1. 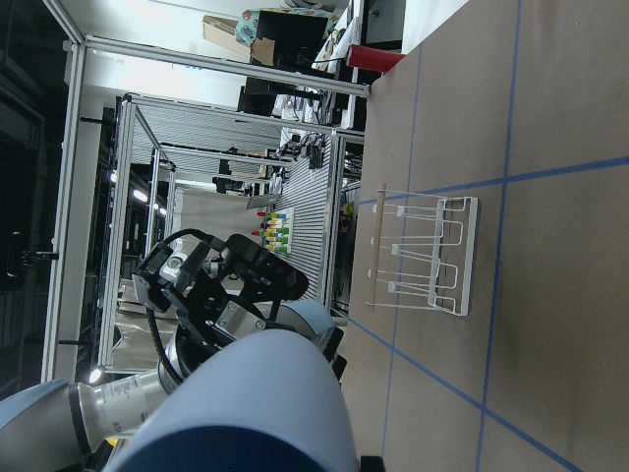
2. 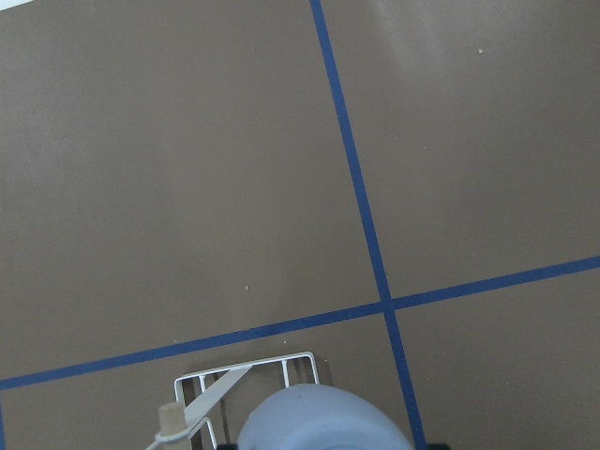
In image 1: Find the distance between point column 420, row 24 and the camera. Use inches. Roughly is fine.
Close to 56 inches.
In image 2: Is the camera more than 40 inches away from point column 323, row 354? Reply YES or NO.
NO
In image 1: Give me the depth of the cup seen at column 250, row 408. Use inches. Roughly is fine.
5 inches or so.
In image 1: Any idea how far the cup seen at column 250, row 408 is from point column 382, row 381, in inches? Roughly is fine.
Somewhere around 46 inches.
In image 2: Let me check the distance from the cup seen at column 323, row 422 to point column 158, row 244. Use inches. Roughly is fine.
~12 inches
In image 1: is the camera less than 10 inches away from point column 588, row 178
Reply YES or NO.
NO
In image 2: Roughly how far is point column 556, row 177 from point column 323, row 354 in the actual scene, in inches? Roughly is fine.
About 10 inches, straight-line.
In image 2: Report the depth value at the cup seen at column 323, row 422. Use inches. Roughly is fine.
Roughly 7 inches from the viewpoint.
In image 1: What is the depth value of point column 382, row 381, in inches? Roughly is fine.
Estimated at 48 inches.
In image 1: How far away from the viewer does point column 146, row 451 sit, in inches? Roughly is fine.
I'd estimate 5 inches.
